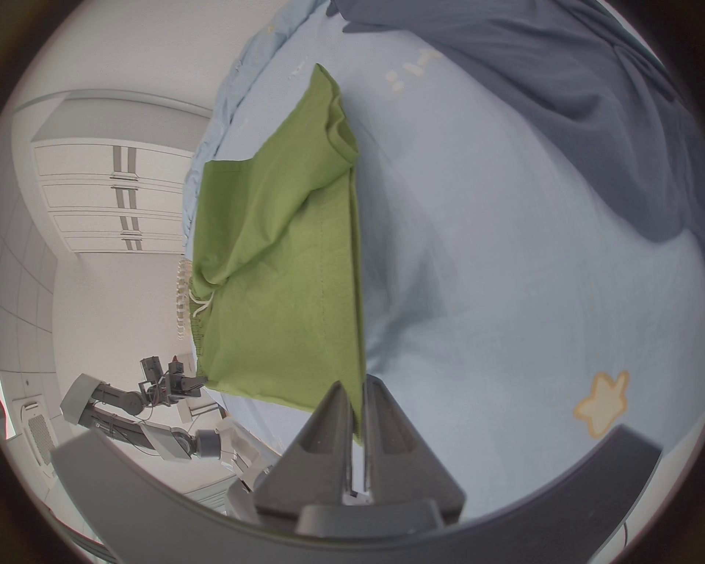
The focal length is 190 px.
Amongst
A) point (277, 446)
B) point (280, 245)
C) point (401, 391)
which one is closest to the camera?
point (401, 391)

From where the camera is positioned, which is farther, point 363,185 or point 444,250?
point 363,185

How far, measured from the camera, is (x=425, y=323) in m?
0.097

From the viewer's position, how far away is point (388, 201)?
0.364 ft

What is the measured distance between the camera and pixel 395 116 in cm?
10.4

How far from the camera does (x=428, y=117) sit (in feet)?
0.296

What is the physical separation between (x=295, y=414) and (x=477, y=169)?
0.263 m

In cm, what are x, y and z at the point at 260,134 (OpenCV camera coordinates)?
(-15.3, -25.0, 25.3)

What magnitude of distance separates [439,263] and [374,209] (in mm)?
54

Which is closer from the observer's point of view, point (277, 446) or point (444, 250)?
point (444, 250)

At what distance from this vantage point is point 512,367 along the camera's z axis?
0.069 m

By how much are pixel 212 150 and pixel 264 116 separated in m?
0.521

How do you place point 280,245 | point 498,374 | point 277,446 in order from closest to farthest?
1. point 498,374
2. point 280,245
3. point 277,446

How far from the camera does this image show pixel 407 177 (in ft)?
0.337

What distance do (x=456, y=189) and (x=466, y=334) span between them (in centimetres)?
7.4

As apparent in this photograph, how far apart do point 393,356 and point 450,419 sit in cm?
5.1

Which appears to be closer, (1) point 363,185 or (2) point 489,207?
(2) point 489,207

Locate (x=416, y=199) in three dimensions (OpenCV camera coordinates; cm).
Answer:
(3.7, -4.7, 10.0)

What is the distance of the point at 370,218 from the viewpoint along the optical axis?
119 millimetres

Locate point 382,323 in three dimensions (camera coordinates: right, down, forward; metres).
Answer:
(0.019, 0.025, 0.115)

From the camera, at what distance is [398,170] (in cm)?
10.6

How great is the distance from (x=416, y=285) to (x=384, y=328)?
33 mm

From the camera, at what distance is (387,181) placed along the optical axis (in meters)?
0.111
